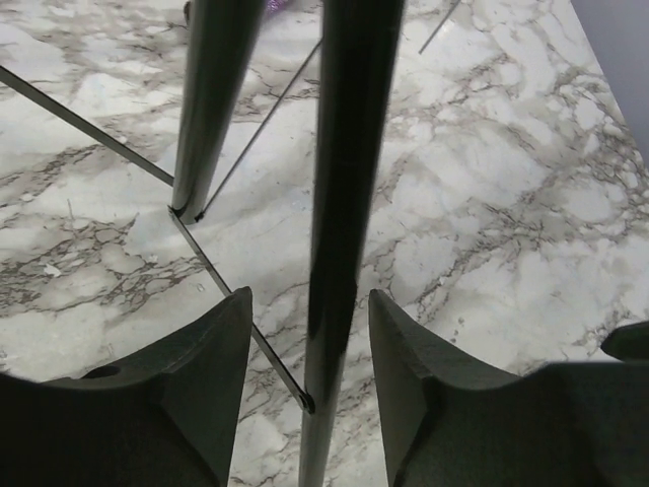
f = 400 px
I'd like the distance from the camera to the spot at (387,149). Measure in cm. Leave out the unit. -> 34.9
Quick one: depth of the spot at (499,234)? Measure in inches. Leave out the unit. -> 14.8
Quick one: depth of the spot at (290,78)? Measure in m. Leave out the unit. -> 0.328
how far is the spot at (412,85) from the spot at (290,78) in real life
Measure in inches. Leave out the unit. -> 4.9
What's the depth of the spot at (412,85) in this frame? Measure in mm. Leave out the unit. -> 379
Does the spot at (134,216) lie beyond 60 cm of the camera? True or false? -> False
